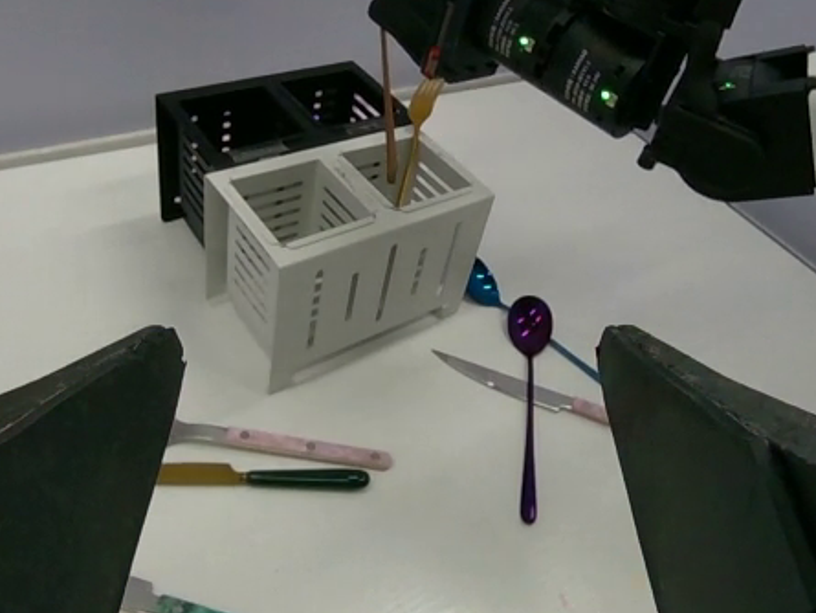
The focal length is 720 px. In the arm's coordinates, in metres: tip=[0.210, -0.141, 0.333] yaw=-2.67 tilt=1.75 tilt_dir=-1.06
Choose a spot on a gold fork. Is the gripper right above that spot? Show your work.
Gold fork: at (387, 114)
Spot straight below the gripper: below the image
Offset right in the image ≈ 0.015 m
Offset up in the image ≈ 0.409 m
Image right, in the arm's axes = (cos(yaw), sin(yaw)) = (cos(-2.67), sin(-2.67)) = (-0.891, -0.454)
Image up, in the arm's axes = (-sin(yaw), cos(yaw)) = (0.454, -0.891)
Move = offset right · image right + offset up · image up = 0.015 · (-0.891, -0.454) + 0.409 · (0.454, -0.891) = (0.172, -0.371) m
Target = tip + move = (0.210, -0.141) + (0.172, -0.371) = (0.382, -0.512) m
Distance to move = √(0.172² + (-0.371)²) = 0.409 m
Lined up (within 0.02 m)? 0.409 ≥ 0.02, so no
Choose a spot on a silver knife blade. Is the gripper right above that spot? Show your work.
Silver knife blade: at (507, 384)
Spot straight below the gripper: below the image
Offset right in the image ≈ 0.141 m
Offset up in the image ≈ 0.274 m
Image right, in the arm's axes = (cos(yaw), sin(yaw)) = (cos(-2.67), sin(-2.67)) = (-0.891, -0.454)
Image up, in the arm's axes = (-sin(yaw), cos(yaw)) = (0.454, -0.891)
Move = offset right · image right + offset up · image up = 0.141 · (-0.891, -0.454) + 0.274 · (0.454, -0.891) = (-0.001, -0.308) m
Target = tip + move = (0.210, -0.141) + (-0.001, -0.308) = (0.209, -0.449) m
Distance to move = √((-0.001)² + (-0.308)²) = 0.308 m
Lined up (within 0.02 m)? 0.308 ≥ 0.02, so no
